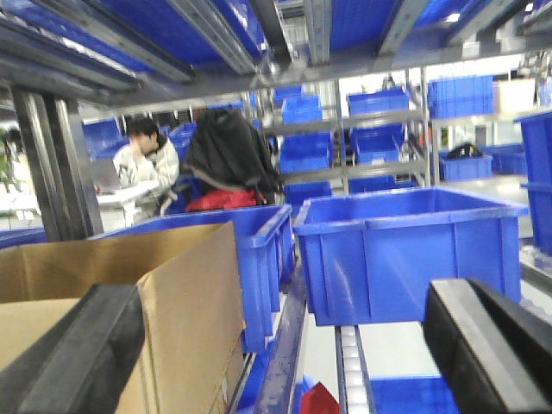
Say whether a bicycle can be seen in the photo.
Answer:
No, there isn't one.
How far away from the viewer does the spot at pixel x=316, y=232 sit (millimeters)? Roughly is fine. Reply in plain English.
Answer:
In camera coordinates, the spot at pixel x=316, y=232 has a depth of 685 mm.
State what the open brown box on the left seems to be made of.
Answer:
It seems to be made of cardboard.
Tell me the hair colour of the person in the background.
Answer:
The person's hair is black.
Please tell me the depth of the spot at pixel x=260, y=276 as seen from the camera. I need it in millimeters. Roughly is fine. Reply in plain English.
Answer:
The depth of the spot at pixel x=260, y=276 is 636 mm.
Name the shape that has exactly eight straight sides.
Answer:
A shape with exactly eight straight sides is called an octagon.
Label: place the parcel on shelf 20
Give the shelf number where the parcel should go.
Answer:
Shelf 20
